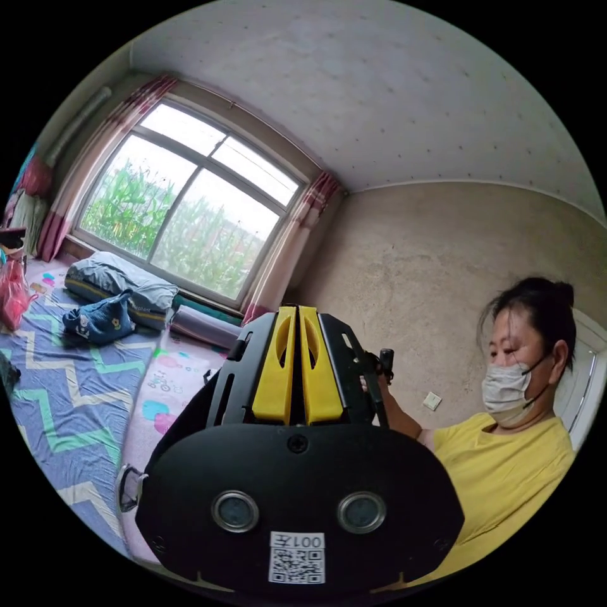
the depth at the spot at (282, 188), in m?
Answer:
2.117
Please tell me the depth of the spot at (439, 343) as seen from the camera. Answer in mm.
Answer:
1056
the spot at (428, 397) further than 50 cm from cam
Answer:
Yes
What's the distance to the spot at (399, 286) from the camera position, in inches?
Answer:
55.8
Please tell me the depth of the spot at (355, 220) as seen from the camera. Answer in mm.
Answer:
2073
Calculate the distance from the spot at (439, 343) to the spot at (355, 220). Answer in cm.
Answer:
174.1
